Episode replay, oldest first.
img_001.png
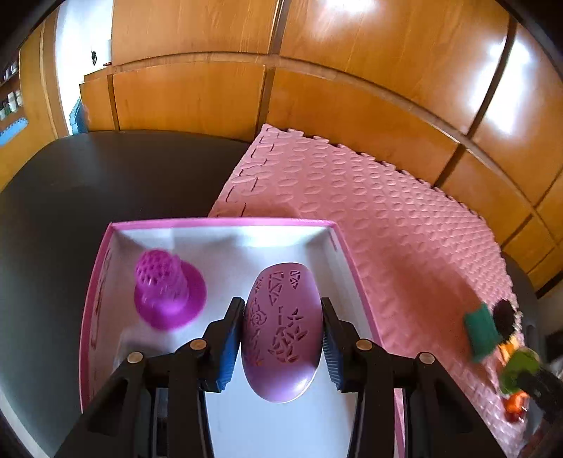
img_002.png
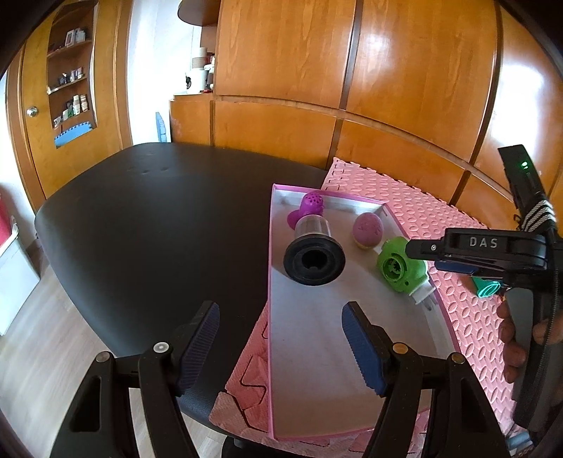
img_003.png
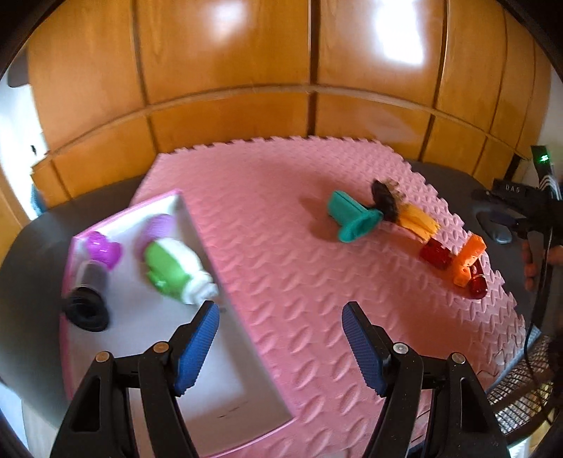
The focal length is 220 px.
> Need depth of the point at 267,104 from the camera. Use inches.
16.3 inches.
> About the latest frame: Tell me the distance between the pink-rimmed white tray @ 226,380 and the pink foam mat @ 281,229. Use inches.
7.3 inches.
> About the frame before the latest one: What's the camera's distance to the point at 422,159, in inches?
17.5 inches.
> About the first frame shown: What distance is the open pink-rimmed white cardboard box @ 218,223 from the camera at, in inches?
6.1 inches.
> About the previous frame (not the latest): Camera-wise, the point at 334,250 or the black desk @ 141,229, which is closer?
The point at 334,250.
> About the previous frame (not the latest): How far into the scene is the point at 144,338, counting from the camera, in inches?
7.3 inches.
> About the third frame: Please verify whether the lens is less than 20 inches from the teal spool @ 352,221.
Yes.
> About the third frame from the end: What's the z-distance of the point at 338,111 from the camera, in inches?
12.2 inches.
